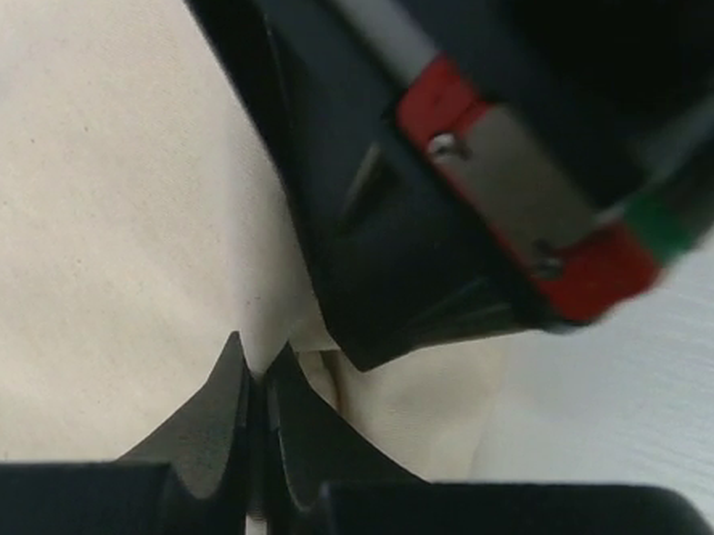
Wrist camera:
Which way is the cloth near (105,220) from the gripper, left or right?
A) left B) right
A
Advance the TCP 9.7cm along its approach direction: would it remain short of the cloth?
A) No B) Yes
A
